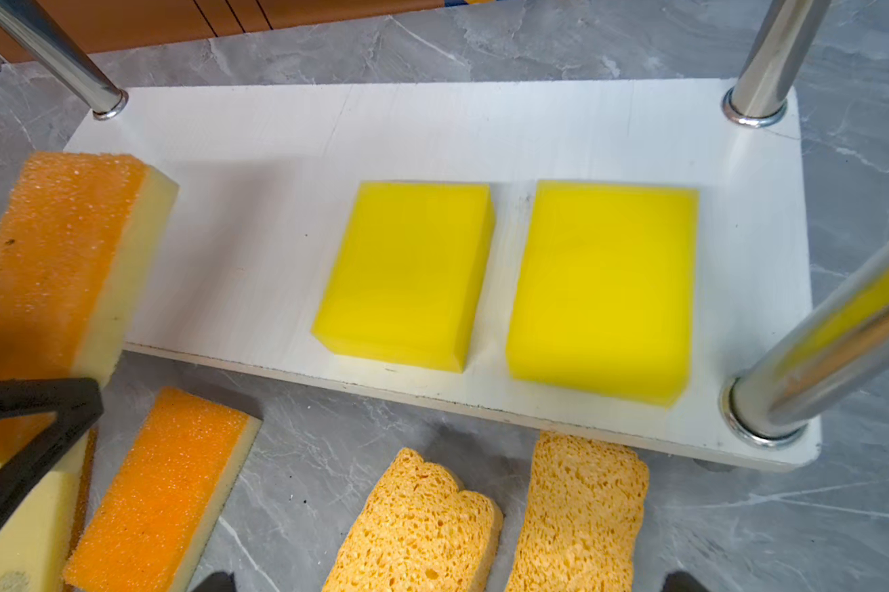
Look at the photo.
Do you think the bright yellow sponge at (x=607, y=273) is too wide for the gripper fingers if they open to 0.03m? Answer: Yep.
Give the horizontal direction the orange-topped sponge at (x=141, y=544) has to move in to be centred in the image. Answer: Right.
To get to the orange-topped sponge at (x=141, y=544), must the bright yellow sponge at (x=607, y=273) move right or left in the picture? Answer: Left.
